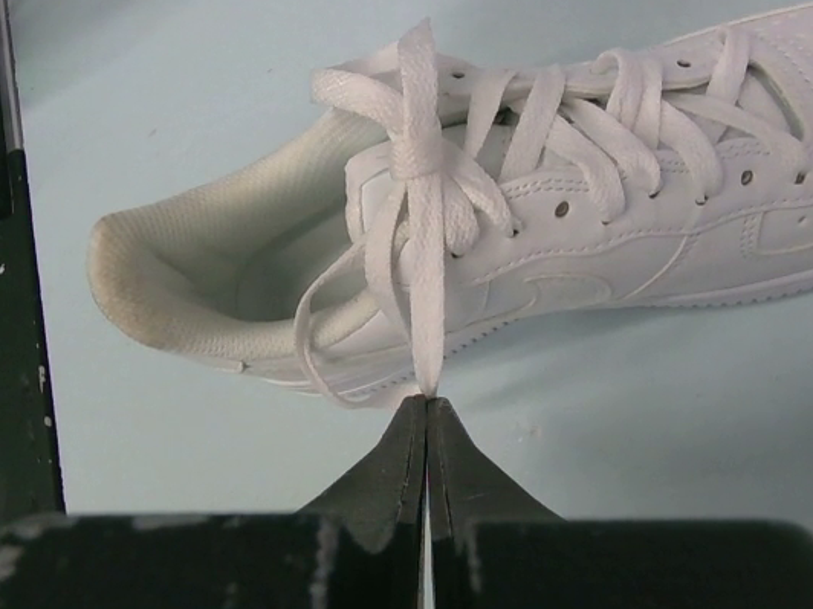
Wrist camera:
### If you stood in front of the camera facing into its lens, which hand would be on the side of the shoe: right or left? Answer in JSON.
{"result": "left"}

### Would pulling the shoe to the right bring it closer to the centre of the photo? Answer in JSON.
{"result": "no"}

